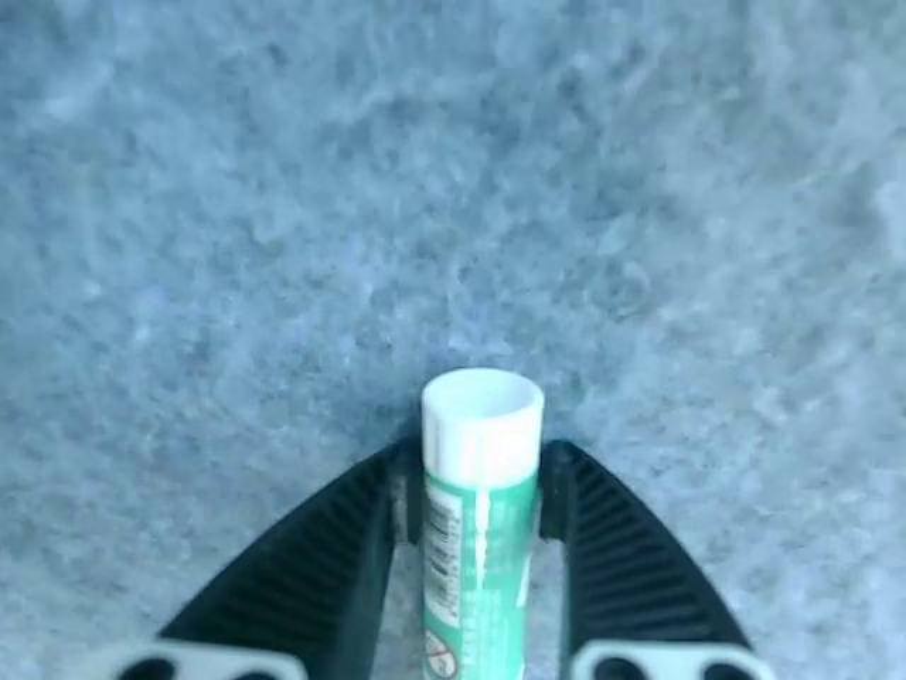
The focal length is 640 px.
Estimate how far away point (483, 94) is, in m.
0.096
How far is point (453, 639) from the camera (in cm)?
11.8
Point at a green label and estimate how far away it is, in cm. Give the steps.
Pixel: (476, 539)
Opposite edges: (424, 577), (526, 578)
Apparent size = sqrt((526 - 424)**2 + (578 - 577)**2) = 102 px
True size ~ 1.8 cm
Depth = focal length * true size / apparent size = 640 * 1.8 / 102 = 11.3 cm
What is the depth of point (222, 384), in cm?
11.6
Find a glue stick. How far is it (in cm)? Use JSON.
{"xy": [479, 411], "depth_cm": 10.0}
